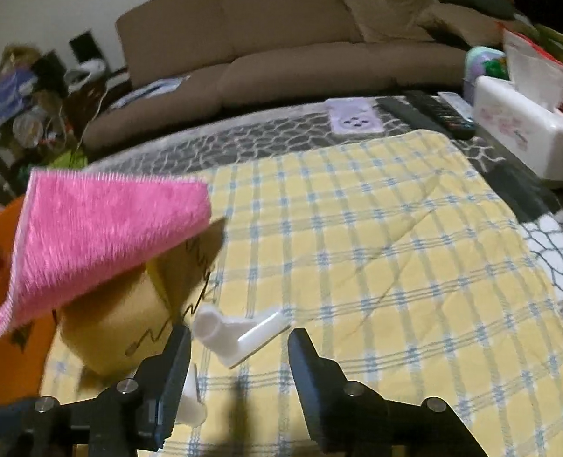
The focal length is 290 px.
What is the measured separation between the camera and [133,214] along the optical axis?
182 mm

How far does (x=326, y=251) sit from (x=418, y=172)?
0.156m

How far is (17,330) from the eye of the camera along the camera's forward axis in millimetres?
154

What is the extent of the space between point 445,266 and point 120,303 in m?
0.240

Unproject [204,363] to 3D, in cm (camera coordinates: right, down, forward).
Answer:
(-5.2, 9.4, 17.9)

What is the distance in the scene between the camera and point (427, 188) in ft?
0.895

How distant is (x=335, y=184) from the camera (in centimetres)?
30.3

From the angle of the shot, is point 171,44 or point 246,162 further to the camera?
point 171,44

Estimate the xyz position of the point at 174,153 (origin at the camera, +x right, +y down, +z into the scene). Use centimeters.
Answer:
(-17.8, -13.1, 45.8)

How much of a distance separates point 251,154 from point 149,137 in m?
0.748

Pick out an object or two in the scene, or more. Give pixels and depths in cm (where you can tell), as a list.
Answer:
- brown sofa (291, 37): 120.5 cm
- white tissue box (525, 131)

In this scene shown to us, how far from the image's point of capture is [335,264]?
8.88 inches

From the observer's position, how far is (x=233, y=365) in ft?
0.569

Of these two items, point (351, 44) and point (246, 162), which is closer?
point (246, 162)

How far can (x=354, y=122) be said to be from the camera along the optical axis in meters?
0.403

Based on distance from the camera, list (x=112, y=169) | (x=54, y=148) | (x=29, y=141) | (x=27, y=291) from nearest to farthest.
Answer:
(x=27, y=291) → (x=112, y=169) → (x=54, y=148) → (x=29, y=141)

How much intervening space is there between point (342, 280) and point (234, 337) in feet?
0.307

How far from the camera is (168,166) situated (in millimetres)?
424
